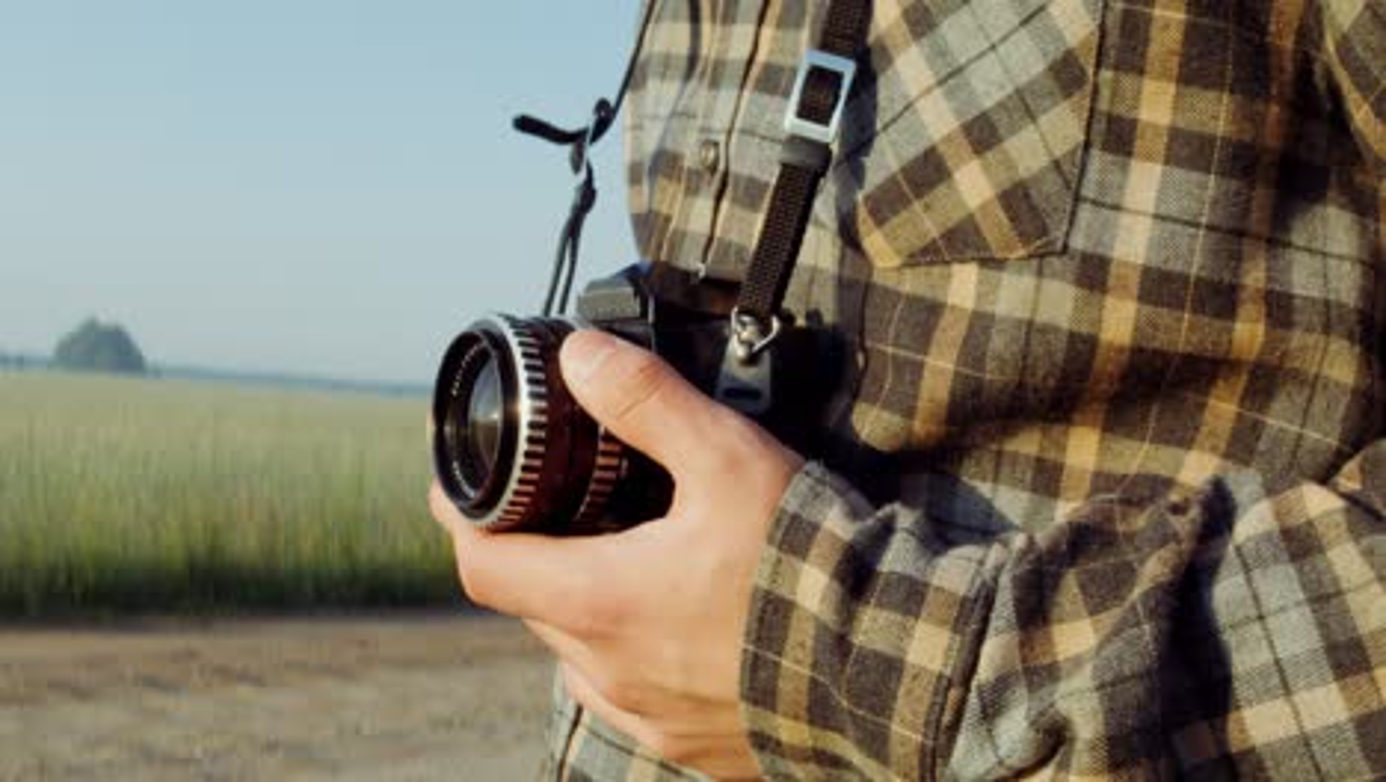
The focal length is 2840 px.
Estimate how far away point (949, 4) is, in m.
0.831
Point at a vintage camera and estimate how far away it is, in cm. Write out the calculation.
Location: (561, 442)
Opposite edges: (433, 457), (812, 333)
Size in the image = sqrt((812 - 433)**2 + (457 - 333)**2) = 399 px
Physical size ~ 11.5 cm
Distance = focal length * physical size / size in the image = 2840 * 11.5 / 399 = 81.9 cm
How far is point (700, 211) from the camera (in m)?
0.894
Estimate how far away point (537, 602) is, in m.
0.787
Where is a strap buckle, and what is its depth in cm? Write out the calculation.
Location: (836, 105)
Opposite edges: (807, 137), (833, 54)
Size in the image = sqrt((833 - 807)**2 + (137 - 54)**2) = 87 px
Physical size ~ 2.5 cm
Distance = focal length * physical size / size in the image = 2840 * 2.5 / 87 = 81.6 cm
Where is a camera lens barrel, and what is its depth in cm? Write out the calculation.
Location: (519, 433)
Opposite edges: (472, 324), (567, 531)
Size in the image = sqrt((567 - 472)**2 + (531 - 324)**2) = 228 px
Physical size ~ 6.5 cm
Distance = focal length * physical size / size in the image = 2840 * 6.5 / 228 = 81.0 cm
